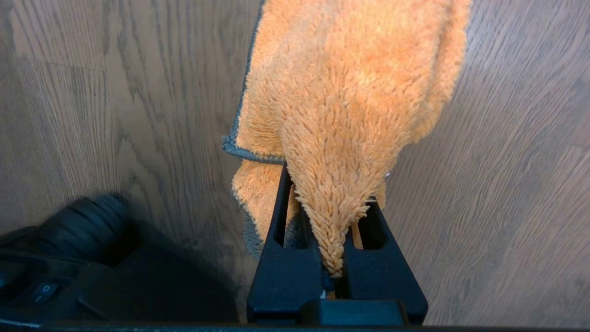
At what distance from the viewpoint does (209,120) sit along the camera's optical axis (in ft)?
1.380

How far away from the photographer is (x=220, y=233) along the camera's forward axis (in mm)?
502

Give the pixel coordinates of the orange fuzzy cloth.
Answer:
[350,91]

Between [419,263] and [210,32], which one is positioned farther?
[419,263]

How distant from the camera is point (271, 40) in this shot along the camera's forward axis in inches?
4.44

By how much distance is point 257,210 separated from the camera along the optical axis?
0.129m

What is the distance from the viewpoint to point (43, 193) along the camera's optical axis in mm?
497

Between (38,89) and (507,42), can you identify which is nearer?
(507,42)

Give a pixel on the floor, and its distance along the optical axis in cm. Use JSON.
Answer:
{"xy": [507, 184], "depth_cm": 41.9}

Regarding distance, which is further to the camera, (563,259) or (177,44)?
(563,259)

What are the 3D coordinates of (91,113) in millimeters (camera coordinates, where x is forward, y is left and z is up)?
(431, 302, 79)

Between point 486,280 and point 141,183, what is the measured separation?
0.599 metres

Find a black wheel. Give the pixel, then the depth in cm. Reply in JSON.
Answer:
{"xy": [82, 226], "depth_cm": 42.2}

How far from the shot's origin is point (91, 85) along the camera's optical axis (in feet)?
1.356

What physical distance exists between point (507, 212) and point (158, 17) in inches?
22.02

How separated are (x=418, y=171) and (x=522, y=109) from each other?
0.148 meters

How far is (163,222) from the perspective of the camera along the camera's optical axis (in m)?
0.504

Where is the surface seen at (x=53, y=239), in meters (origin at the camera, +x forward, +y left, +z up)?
(0.395, 0.330, -0.098)

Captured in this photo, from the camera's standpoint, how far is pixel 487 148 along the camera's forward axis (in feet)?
1.303

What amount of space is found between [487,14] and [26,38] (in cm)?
58.3
